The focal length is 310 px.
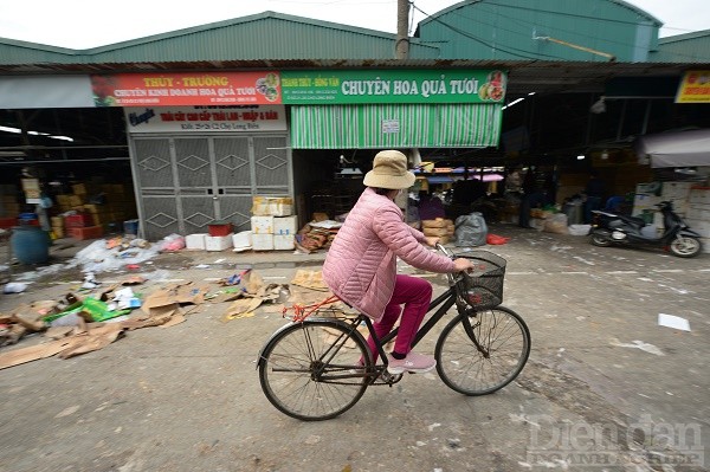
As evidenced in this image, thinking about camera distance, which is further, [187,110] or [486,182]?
[486,182]

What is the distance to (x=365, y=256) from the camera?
6.99ft

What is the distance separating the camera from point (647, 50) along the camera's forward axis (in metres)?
15.1

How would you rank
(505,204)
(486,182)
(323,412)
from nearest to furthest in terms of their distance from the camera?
(323,412)
(505,204)
(486,182)

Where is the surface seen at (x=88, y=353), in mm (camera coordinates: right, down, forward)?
(-2926, 1284, 3441)

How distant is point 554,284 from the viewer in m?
5.30

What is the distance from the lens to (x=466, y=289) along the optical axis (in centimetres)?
237

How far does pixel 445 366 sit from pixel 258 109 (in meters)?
7.30

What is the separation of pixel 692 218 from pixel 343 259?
9.57 meters

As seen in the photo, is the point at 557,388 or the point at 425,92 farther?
the point at 425,92

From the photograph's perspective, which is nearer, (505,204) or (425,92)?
(425,92)

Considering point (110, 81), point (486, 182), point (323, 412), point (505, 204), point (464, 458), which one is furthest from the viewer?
point (486, 182)

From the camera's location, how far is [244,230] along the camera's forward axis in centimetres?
823

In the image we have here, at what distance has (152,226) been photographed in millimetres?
8312

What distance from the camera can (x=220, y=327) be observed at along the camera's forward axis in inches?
157

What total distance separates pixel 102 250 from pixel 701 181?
14.0m

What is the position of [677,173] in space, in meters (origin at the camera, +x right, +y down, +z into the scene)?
(8.16, -1.59, 7.95)

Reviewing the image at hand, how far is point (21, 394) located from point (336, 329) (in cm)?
298

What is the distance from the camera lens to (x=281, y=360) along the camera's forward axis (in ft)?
7.82

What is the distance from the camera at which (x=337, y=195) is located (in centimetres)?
966

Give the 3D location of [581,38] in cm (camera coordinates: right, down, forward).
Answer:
(1065, -929, 1476)

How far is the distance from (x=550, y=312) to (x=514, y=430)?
251 centimetres

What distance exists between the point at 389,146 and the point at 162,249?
20.1 ft
